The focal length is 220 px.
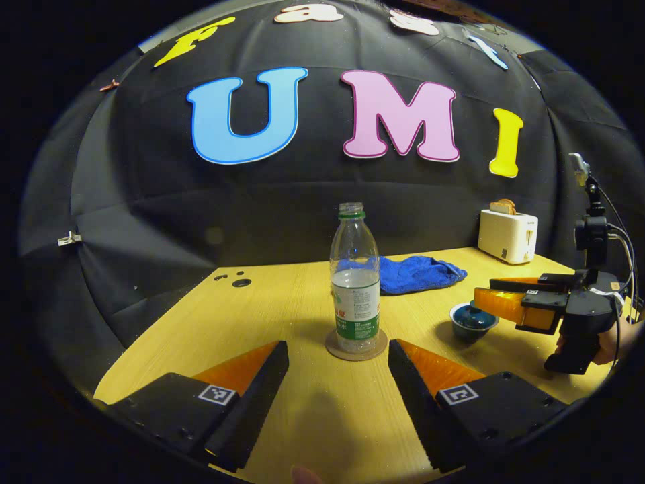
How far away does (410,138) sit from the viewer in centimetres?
48.8

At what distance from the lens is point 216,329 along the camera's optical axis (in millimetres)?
331

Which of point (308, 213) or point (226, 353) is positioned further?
point (308, 213)

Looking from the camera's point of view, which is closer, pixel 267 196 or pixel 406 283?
pixel 406 283

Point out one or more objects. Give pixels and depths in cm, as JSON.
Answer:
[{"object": "coaster", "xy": [357, 351], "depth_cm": 25.5}]

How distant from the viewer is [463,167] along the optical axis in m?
0.531

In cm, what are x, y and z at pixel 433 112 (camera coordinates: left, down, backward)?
(-30.3, -42.0, -44.7)

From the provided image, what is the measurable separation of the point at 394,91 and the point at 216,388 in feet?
2.249

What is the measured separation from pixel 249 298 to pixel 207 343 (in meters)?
0.174

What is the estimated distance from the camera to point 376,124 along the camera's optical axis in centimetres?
46.8

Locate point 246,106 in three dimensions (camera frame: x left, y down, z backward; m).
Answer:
(0.199, -0.389, -0.424)

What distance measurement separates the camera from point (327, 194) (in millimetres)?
559

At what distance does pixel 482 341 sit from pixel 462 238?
0.529 metres

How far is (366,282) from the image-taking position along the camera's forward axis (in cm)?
22.9

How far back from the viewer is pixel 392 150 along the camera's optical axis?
0.508 m

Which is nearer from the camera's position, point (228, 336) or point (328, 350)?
point (328, 350)

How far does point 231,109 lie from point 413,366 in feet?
2.096

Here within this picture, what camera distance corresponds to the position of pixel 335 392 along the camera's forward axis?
19.5 centimetres
